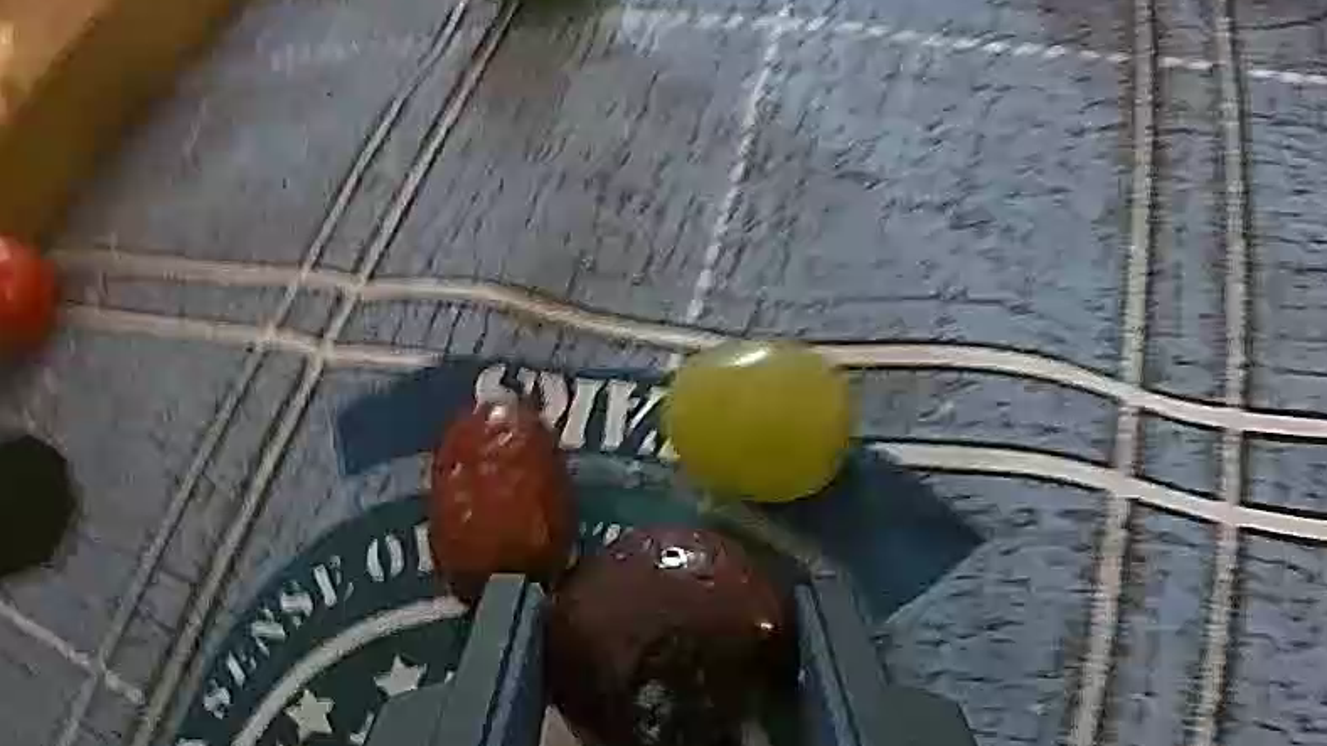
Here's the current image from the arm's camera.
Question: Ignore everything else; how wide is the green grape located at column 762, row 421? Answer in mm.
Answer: 26

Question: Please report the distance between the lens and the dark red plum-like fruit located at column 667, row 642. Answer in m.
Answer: 0.113

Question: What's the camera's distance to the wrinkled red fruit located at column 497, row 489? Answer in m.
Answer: 0.141

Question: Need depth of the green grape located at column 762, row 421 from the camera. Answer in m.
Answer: 0.132

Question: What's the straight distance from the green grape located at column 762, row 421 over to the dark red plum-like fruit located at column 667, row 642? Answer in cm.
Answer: 3.3

